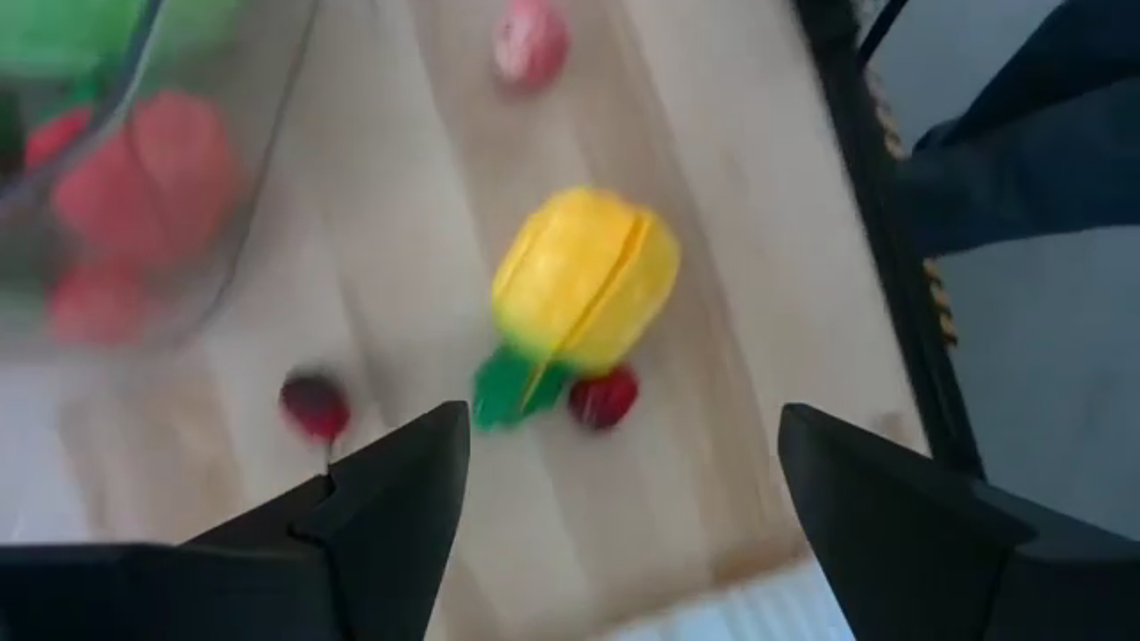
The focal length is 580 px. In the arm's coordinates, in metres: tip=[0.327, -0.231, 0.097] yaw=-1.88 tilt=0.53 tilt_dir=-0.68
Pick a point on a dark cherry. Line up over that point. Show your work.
Dark cherry: pixel (314, 403)
Going straight down, the gripper lands at: (551, 419)
Gap right in the picture ≈ -0.072 m
Gap up in the picture ≈ 0.005 m
Picture right, in the arm's axes = (cos(yaw), sin(yaw)) = (cos(-1.88), sin(-1.88)) = (-0.304, -0.953)
Picture up, in the arm's axes = (-sin(yaw), cos(yaw)) = (0.953, -0.304)
Move = gap right * picture right + gap up * picture up = -0.072 * (-0.304, -0.953) + 0.005 * (0.953, -0.304) = (0.027, 0.067) m
Target = tip + move = (0.327, -0.231) + (0.027, 0.067) = (0.354, -0.164) m
Distance to move = sqrt(0.027^2 + 0.067^2) = 0.072 m
Lined up already (within 0.02 m)? 0.072 >= 0.02, so no
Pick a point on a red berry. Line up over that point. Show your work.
Red berry: pixel (606, 396)
Going straight down, the gripper lands at: (551, 419)
Gap right in the picture ≈ 0.014 m
Gap up in the picture ≈ 0.008 m
Picture right, in the arm's axes = (cos(yaw), sin(yaw)) = (cos(-1.88), sin(-1.88)) = (-0.304, -0.953)
Picture up, in the arm's axes = (-sin(yaw), cos(yaw)) = (0.953, -0.304)
Move = gap right * picture right + gap up * picture up = 0.014 * (-0.304, -0.953) + 0.008 * (0.953, -0.304) = (0.003, -0.016) m
Target = tip + move = (0.327, -0.231) + (0.003, -0.016) = (0.330, -0.247) m
Distance to move = sqrt(0.003^2 + (-0.016)^2) = 0.016 m
Lined up already (within 0.02 m)? 0.016 < 0.02, so yes
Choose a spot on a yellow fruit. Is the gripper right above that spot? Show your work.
Yellow fruit: pixel (585, 280)
Going straight down, the gripper lands at: (551, 419)
Gap right in the picture ≈ 0.001 m
Gap up in the picture ≈ 0.038 m
Picture right, in the arm's axes = (cos(yaw), sin(yaw)) = (cos(-1.88), sin(-1.88)) = (-0.304, -0.953)
Picture up, in the arm's axes = (-sin(yaw), cos(yaw)) = (0.953, -0.304)
Move = gap right * picture right + gap up * picture up = 0.001 * (-0.304, -0.953) + 0.038 * (0.953, -0.304) = (0.036, -0.013) m
Target = tip + move = (0.327, -0.231) + (0.036, -0.013) = (0.363, -0.244) m
Distance to move = sqrt(0.036^2 + (-0.013)^2) = 0.038 m
Lined up (within 0.02 m)? 0.038 >= 0.02, so no
